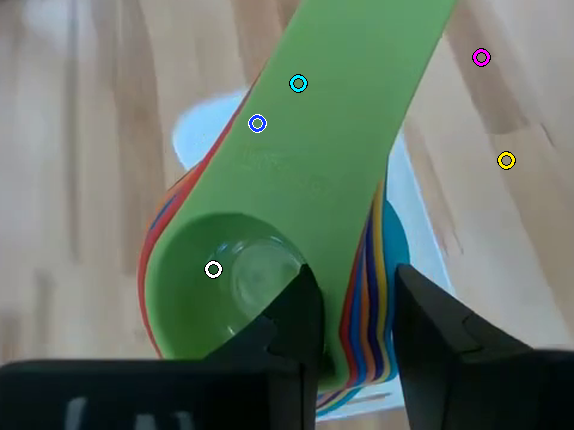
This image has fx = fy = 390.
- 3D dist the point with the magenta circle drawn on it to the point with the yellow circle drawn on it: 3.7 in
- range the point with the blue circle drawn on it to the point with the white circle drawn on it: 1.8 in
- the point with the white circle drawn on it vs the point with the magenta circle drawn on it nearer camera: the point with the white circle drawn on it
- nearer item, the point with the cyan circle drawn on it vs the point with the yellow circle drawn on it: the point with the cyan circle drawn on it
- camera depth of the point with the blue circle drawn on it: 4.1 in
